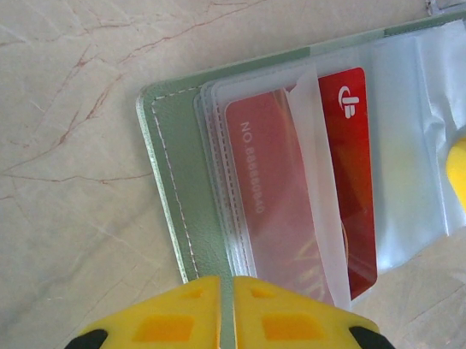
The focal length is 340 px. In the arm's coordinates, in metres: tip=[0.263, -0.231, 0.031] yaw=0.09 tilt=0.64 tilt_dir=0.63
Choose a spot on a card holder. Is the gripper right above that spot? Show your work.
Card holder: pixel (174, 182)
Where the gripper would land: (201, 272)
Offset right in the image ≈ -0.010 m
Offset up in the image ≈ 0.030 m
Image right, in the arm's axes = (cos(yaw), sin(yaw)) = (cos(0.09), sin(0.09)) = (0.996, 0.090)
Image up, in the arm's axes = (-sin(yaw), cos(yaw)) = (-0.090, 0.996)
Move = offset right × image right + offset up × image up = -0.010 × (0.996, 0.090) + 0.030 × (-0.090, 0.996) = (-0.013, 0.029) m
Target = tip + move = (0.263, -0.231) + (-0.013, 0.029) = (0.250, -0.202) m
Length of the move = √((-0.013)² + 0.029²) = 0.032 m
Lined up (within 0.02 m)? 0.032 ≥ 0.02, so no
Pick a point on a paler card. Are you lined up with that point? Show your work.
Paler card: pixel (268, 208)
Where the gripper would land: (201, 272)
Offset right in the image ≈ 0.015 m
Offset up in the image ≈ 0.022 m
Image right, in the arm's axes = (cos(yaw), sin(yaw)) = (cos(0.09), sin(0.09)) = (0.996, 0.090)
Image up, in the arm's axes = (-sin(yaw), cos(yaw)) = (-0.090, 0.996)
Move = offset right × image right + offset up × image up = 0.015 × (0.996, 0.090) + 0.022 × (-0.090, 0.996) = (0.013, 0.023) m
Target = tip + move = (0.263, -0.231) + (0.013, 0.023) = (0.276, -0.208) m
Length of the move = √(0.013² + 0.023²) = 0.026 m
Lined up (within 0.02 m)? 0.026 ≥ 0.02, so no
